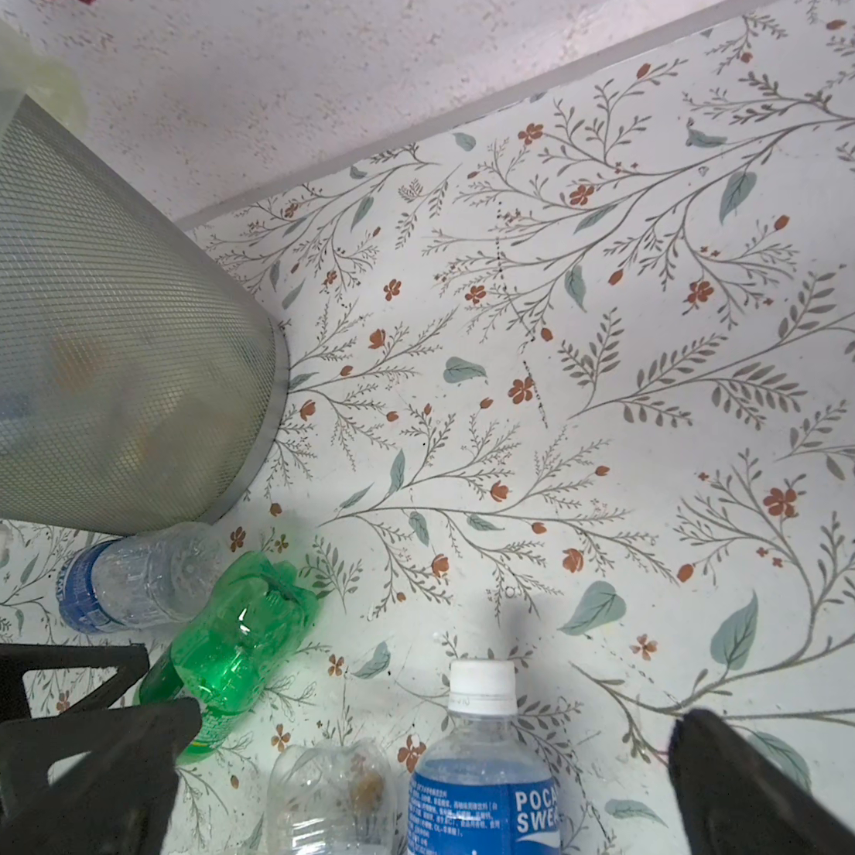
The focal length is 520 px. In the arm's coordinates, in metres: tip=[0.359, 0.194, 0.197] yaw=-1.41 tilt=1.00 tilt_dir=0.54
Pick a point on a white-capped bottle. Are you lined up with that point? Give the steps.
White-capped bottle: at (481, 808)
Where the gripper would land, going straight down: (625, 722)
Gap right in the image ≈ -0.046 m
Gap up in the image ≈ -0.028 m
Image right, in the arm's axes = (cos(yaw), sin(yaw)) = (cos(-1.41), sin(-1.41)) = (0.160, -0.987)
Image up, in the arm's axes = (-sin(yaw), cos(yaw)) = (0.987, 0.160)
Move = gap right × image right + gap up × image up = -0.046 × (0.160, -0.987) + (-0.028) × (0.987, 0.160) = (-0.035, 0.041) m
New position = tip + move = (0.359, 0.194) + (-0.035, 0.041) = (0.324, 0.235) m
Length of the move = √((-0.035)² + 0.041²) = 0.054 m
Lined up (within 0.02 m)? 0.054 ≥ 0.02, so no
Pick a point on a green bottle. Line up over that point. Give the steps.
Green bottle: at (234, 647)
Where the gripper would land, going straight down: (625, 722)
Gap right in the image ≈ -0.210 m
Gap up in the image ≈ 0.034 m
Image right, in the arm's axes = (cos(yaw), sin(yaw)) = (cos(-1.41), sin(-1.41)) = (0.160, -0.987)
Image up, in the arm's axes = (-sin(yaw), cos(yaw)) = (0.987, 0.160)
Move = gap right × image right + gap up × image up = -0.210 × (0.160, -0.987) + 0.034 × (0.987, 0.160) = (0.000, 0.213) m
New position = tip + move = (0.359, 0.194) + (0.000, 0.213) = (0.359, 0.407) m
Length of the move = √(0.000² + 0.213²) = 0.213 m
Lined up before the move (within 0.02 m)? 0.213 ≥ 0.02, so no
